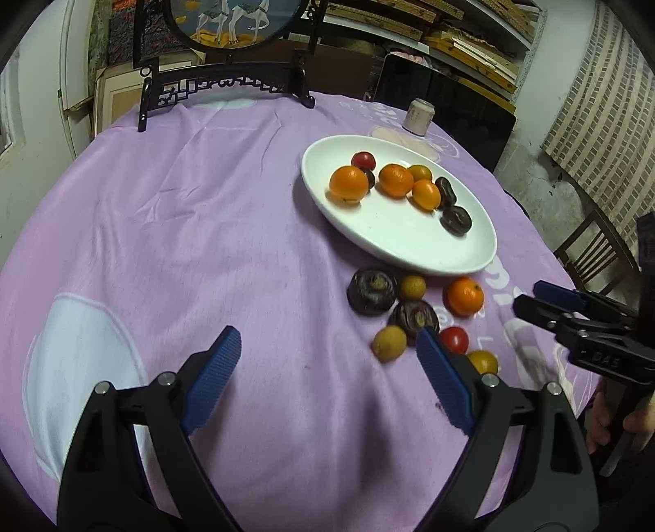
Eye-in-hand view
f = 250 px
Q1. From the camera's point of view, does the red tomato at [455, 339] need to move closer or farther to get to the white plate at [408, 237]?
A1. farther

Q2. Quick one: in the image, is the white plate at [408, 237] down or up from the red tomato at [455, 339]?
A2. up

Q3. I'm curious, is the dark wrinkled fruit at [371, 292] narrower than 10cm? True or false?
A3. true

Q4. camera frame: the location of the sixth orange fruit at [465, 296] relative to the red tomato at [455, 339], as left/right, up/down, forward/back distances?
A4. 2.6cm to the right; 2.8cm up; 3.3cm forward

